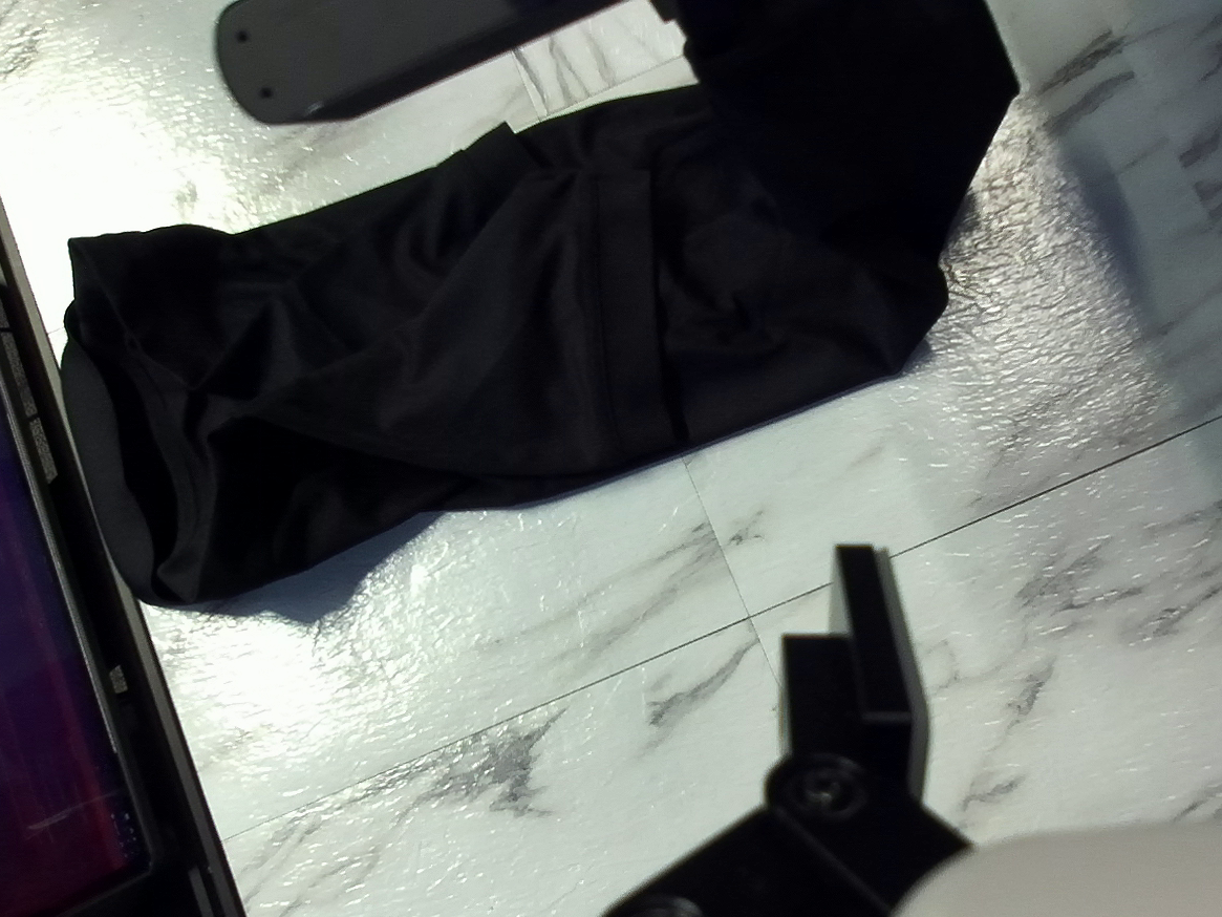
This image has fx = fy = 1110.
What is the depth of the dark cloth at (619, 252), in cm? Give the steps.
Real size: about 50.3 cm
Opposite edges: (83, 454), (1004, 108)
Apparent size = sqrt((1004 - 83)^2 + (454 - 108)^2) = 984 px
Depth = focal length * real size / apparent size = 1110 * 50.3 / 984 = 56.7 cm
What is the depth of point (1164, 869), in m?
0.077
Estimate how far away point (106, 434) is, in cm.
59.1
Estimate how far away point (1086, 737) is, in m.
0.559
